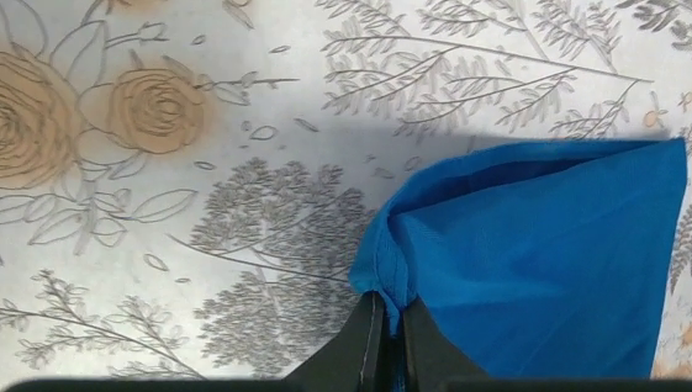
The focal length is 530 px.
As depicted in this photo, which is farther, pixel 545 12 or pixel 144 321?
pixel 545 12

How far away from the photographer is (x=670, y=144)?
257 millimetres

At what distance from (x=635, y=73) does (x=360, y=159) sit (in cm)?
14.3

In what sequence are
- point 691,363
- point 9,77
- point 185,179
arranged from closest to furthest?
point 9,77 < point 185,179 < point 691,363

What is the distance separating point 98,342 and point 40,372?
0.020 meters

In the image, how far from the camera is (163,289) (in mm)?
189

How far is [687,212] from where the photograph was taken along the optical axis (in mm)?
287

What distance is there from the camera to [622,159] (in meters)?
0.244

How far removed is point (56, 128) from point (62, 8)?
0.110 feet

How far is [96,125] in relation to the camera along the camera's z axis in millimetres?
167

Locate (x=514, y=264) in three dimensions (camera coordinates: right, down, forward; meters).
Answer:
(0.078, 0.031, 0.236)

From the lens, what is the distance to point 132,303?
0.186m

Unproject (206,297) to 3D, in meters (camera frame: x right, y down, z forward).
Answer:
(-0.050, 0.037, 0.195)

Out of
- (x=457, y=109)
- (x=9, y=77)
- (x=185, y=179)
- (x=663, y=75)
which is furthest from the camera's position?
(x=663, y=75)

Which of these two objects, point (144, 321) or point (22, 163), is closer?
point (22, 163)

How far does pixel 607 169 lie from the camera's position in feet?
0.792

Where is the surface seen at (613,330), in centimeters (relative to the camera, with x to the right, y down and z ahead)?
(15.0, 7.6, 27.9)

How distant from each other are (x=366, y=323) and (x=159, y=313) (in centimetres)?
10.6

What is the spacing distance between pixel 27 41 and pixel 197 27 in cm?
4.5

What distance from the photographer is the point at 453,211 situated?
0.212 m

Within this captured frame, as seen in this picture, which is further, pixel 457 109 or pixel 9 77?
pixel 457 109

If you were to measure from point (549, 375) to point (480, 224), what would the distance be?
0.109m

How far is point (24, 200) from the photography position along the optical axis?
6.53 inches
